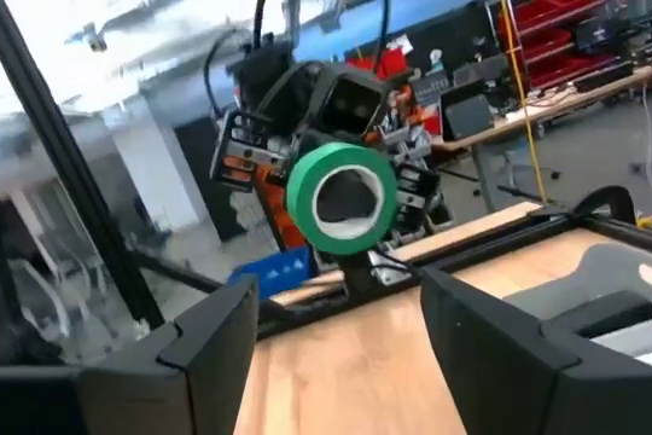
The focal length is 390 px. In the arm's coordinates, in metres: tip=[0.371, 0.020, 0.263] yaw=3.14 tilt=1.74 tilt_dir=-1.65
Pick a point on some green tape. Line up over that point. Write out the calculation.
Green tape: at (343, 239)
Where the gripper would land: below the image
Error right in the image ≈ 0.008 m
Error up in the image ≈ 0.113 m
Image right, in the arm's axes = (cos(yaw), sin(yaw)) = (cos(3.14), sin(3.14)) = (-1.000, 0.002)
Image up, in the arm's axes = (-sin(yaw), cos(yaw)) = (-0.002, -1.000)
Move = error right × image right + error up × image up = 0.008 × (-1.000, 0.002) + 0.113 × (-0.002, -1.000) = (-0.008, -0.113) m
New position = tip + move = (0.371, 0.020) + (-0.008, -0.113) = (0.363, -0.093) m
Length of the move = √((-0.008)² + (-0.113)²) = 0.113 m
Lined up before the move (within 0.02 m)? 0.113 ≥ 0.02, so no
